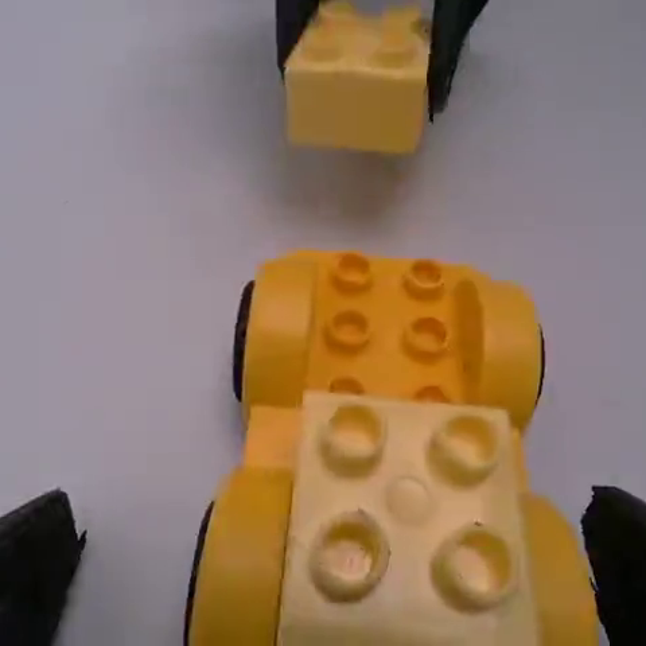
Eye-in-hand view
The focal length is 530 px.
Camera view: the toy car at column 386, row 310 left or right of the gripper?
That's right.
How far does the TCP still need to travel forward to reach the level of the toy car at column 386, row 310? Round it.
Estimated 0.04 m.
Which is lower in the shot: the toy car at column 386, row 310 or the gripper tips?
The gripper tips are lower in the shot.
